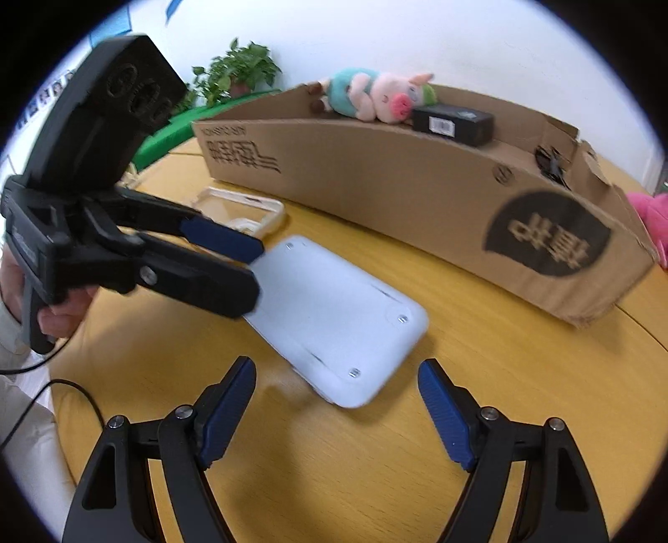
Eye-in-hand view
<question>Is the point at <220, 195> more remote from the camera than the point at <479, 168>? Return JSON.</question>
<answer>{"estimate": true}</answer>
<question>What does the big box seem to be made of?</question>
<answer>It seems to be made of cardboard.</answer>
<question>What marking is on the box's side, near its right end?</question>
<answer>A dark rounded shape with light characters</answer>
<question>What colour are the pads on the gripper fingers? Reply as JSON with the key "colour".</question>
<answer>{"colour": "blue"}</answer>
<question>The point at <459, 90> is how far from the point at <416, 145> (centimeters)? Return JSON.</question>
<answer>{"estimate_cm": 35.5}</answer>
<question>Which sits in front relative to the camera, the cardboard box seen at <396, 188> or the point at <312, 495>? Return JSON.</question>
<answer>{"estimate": "point at <312, 495>"}</answer>
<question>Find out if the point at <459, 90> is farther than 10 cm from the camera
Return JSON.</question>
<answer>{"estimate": true}</answer>
